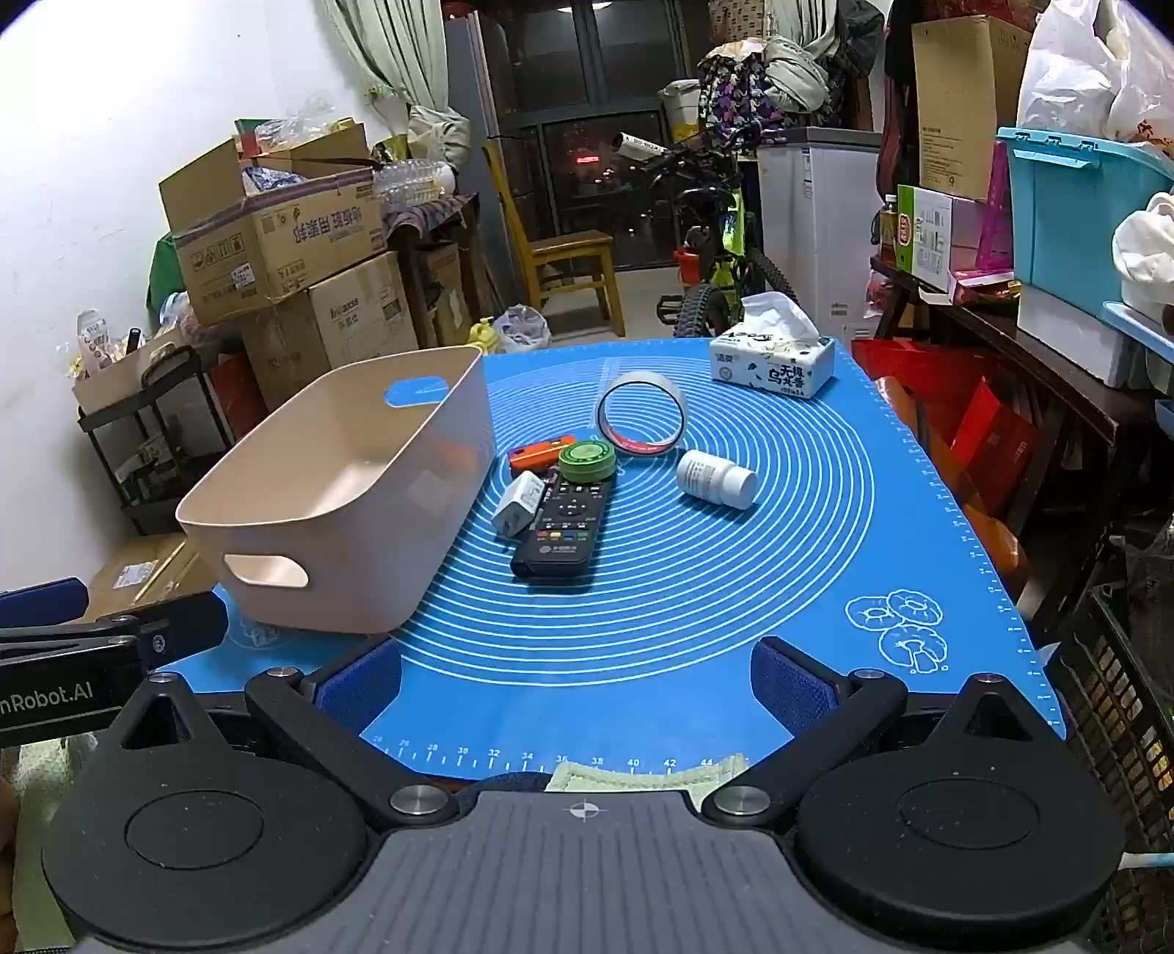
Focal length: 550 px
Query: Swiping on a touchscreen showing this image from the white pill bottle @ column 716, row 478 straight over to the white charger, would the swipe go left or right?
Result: left
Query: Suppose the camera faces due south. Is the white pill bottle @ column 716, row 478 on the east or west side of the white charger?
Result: west
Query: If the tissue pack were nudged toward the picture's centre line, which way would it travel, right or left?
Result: left
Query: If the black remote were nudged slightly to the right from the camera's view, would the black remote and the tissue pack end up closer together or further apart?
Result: closer together
